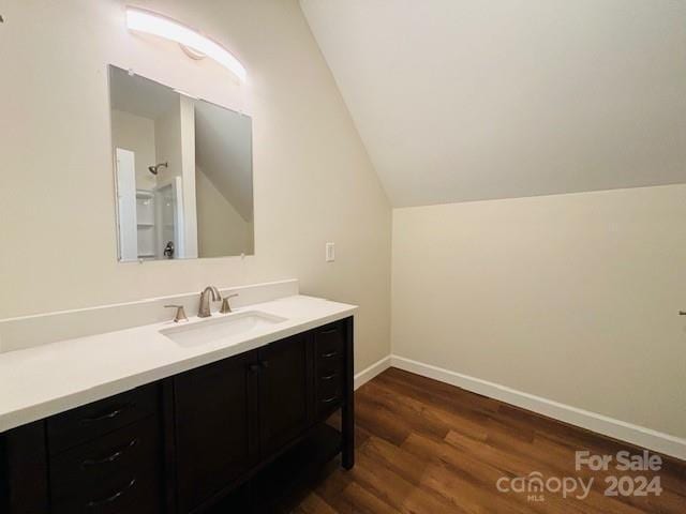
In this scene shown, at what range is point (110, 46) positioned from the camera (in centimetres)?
109

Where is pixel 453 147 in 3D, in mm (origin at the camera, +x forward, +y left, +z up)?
(1966, -755, 748)

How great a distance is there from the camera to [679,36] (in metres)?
1.18

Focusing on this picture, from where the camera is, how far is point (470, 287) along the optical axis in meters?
2.26

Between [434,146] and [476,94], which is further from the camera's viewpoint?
[434,146]

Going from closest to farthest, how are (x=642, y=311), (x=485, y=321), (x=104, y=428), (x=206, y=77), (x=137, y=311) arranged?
(x=104, y=428) → (x=137, y=311) → (x=206, y=77) → (x=642, y=311) → (x=485, y=321)

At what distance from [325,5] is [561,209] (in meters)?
1.94

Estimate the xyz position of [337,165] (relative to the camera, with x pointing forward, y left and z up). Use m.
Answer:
(2.08, 0.04, 0.66)

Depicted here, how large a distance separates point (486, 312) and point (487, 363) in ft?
1.30

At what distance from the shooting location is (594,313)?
180cm

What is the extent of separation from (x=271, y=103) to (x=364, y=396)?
6.92ft

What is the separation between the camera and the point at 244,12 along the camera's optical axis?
1507mm

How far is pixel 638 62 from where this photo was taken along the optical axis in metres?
1.29

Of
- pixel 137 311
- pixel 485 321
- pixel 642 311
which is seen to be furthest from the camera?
pixel 485 321

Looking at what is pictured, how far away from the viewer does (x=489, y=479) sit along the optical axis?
144cm

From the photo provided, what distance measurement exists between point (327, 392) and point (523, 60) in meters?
1.92

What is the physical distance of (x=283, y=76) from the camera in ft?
5.61

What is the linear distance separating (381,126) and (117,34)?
1531 mm

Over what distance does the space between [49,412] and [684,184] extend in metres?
2.71

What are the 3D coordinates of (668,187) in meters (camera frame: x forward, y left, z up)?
(1.57, -1.77, 0.38)

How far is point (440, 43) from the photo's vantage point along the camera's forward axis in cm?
158

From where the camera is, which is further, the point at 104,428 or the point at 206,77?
the point at 206,77

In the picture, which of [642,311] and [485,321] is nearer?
[642,311]
